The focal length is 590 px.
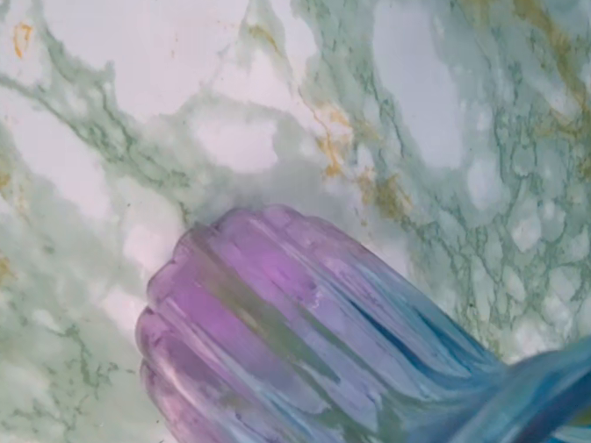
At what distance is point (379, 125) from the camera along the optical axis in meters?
0.307

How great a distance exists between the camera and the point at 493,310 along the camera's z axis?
346 mm

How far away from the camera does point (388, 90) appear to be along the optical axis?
307 mm

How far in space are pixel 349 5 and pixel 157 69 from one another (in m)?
0.097

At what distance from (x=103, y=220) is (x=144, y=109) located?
0.048m

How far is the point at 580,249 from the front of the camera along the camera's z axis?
367 mm

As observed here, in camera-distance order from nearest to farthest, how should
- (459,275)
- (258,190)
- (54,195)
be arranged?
(54,195) → (258,190) → (459,275)

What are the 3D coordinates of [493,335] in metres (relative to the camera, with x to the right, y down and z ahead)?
(0.124, 0.066, 0.347)

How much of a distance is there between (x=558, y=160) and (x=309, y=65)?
169mm

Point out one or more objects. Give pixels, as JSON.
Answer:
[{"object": "purple vase", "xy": [278, 357]}]

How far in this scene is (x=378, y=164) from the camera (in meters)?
0.309

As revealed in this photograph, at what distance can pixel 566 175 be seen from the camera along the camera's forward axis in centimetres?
35.6

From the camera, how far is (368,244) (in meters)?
0.311

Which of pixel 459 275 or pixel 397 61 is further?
pixel 459 275

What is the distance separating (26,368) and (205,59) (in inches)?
5.81

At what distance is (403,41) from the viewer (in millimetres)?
308

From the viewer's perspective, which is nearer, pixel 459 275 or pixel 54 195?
pixel 54 195

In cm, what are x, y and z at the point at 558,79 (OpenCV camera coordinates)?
(15.7, -7.8, 34.7)
